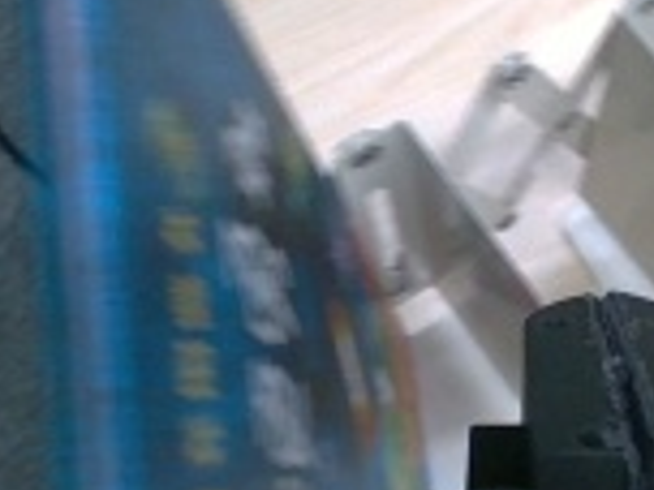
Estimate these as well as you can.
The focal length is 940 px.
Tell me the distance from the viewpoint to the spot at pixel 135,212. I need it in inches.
The spot at pixel 135,212 sits about 4.8 inches away.
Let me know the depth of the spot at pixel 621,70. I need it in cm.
Roughly 29.2 centimeters.
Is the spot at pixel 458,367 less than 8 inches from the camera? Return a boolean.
False
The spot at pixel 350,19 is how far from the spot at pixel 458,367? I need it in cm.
About 18.4 centimeters, straight-line.
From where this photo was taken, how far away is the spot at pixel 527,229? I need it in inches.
Looks like 16.2 inches.
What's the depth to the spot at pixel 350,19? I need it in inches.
Close to 18.4 inches.
